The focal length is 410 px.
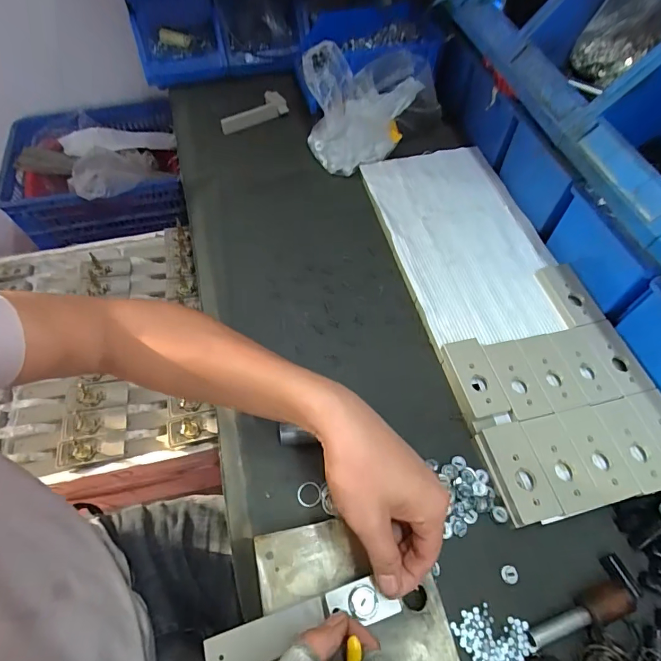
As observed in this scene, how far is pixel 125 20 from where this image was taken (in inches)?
28.99

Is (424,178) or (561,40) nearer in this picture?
(561,40)

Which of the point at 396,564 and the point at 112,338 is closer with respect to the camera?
the point at 396,564

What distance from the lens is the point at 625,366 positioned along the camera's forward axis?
475 millimetres

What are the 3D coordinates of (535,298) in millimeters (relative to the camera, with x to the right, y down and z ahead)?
(263, -41, 527)

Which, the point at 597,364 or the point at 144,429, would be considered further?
the point at 144,429

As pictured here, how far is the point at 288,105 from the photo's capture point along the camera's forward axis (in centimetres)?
76.8

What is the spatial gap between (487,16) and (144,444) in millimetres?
820

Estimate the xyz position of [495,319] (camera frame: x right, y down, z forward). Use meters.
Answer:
(0.204, -0.013, 0.508)

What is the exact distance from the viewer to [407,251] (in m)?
0.576

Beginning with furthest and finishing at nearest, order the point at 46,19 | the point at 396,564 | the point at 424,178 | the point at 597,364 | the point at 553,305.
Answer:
1. the point at 46,19
2. the point at 424,178
3. the point at 553,305
4. the point at 597,364
5. the point at 396,564

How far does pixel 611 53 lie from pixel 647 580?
1.908 ft

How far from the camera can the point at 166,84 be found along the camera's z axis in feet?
2.533

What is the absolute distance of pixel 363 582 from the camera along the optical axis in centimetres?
31.7

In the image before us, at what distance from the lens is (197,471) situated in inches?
28.50

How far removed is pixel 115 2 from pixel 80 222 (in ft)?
1.748

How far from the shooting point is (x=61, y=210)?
1017 millimetres

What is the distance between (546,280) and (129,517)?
0.623 metres

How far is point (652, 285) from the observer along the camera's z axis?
43.3 centimetres

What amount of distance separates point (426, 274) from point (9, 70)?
1.206m

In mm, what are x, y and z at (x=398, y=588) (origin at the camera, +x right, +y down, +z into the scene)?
(49, 186, 295)

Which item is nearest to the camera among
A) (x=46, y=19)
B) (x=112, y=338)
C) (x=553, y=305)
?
(x=112, y=338)

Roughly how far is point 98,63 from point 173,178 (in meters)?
0.282
